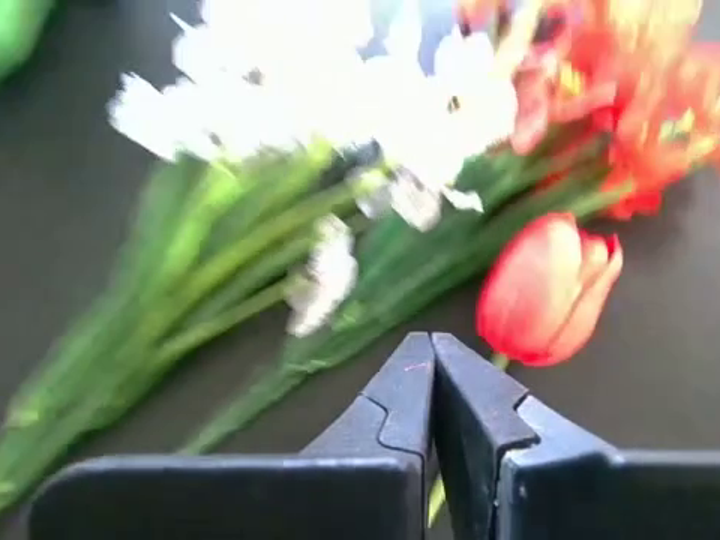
### Relative to my gripper, is the red flower seen at (554, 275) on the left or the right? Return JSON.
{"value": "right"}

### How far sideways must you move the gripper to be aligned with the white bloom seen at (327, 282)? Give it in cm. A rough figure will do. Return JSON. Count right as positive.
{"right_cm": -3}

### How far ahead of your fingertips is the white bloom seen at (327, 282), counting only the way the gripper faces? Give it in cm. A rough figure will do. Return JSON.
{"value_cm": 4}

### How far in front of the end effector tip, along its axis, is the red flower seen at (554, 275)? Give it in cm. A rough figure will do. Return JSON.
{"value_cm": 3}

